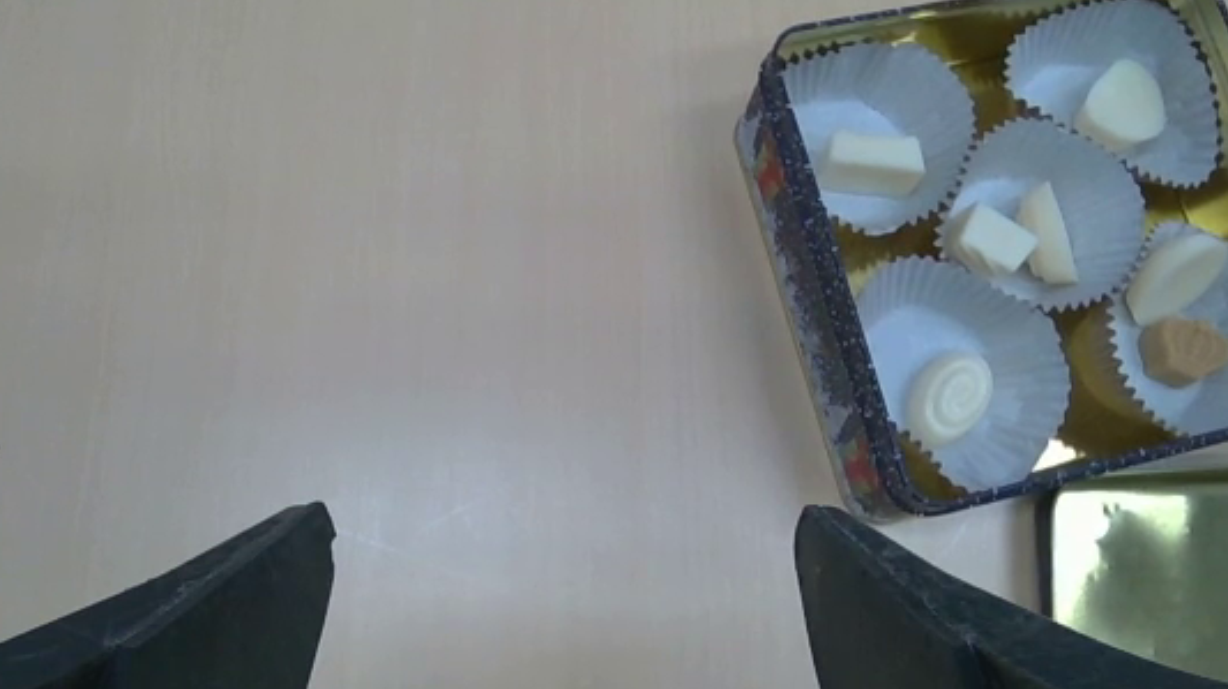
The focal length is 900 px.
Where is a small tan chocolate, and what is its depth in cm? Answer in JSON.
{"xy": [1183, 353], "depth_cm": 32.8}
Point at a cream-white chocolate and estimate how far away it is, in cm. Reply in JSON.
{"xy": [1123, 114], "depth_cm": 33.9}
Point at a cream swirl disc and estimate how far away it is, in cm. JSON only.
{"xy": [948, 399], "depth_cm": 31.9}
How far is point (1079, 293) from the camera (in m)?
0.320
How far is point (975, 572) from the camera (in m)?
0.327
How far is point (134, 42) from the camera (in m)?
0.341
